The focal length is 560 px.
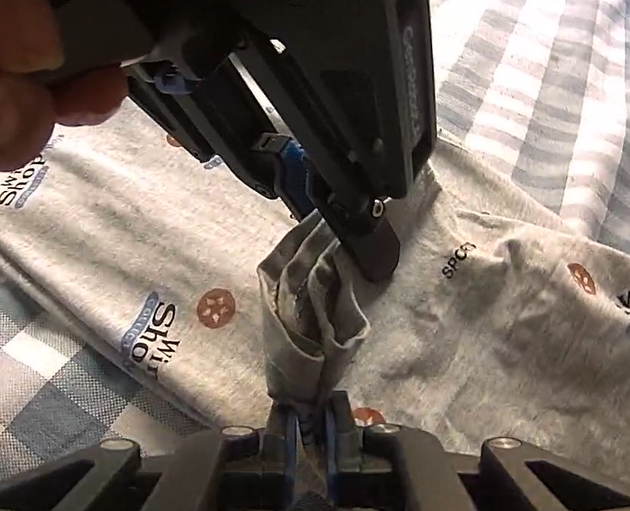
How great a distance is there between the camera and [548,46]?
14.85 inches

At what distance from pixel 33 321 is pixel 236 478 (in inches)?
6.82

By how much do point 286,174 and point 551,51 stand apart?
0.972 feet

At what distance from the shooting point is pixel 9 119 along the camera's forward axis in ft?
0.32

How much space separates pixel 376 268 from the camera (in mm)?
187

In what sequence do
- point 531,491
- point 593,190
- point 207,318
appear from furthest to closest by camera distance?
point 593,190
point 207,318
point 531,491

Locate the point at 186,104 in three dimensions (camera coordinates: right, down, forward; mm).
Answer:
(-39, -47, 163)

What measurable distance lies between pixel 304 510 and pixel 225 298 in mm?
94

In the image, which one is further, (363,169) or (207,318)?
(207,318)

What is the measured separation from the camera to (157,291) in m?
0.23

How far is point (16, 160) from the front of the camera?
10.4 cm

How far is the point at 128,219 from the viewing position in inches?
9.76

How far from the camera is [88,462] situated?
78 mm

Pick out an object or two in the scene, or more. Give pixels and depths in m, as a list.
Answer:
- pants (489, 321): 0.185 m

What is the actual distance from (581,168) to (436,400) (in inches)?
7.27

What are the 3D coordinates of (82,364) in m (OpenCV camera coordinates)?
(-0.096, 0.044, 0.211)

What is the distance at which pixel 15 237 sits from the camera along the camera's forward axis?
0.24 metres

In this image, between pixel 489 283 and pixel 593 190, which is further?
pixel 593 190
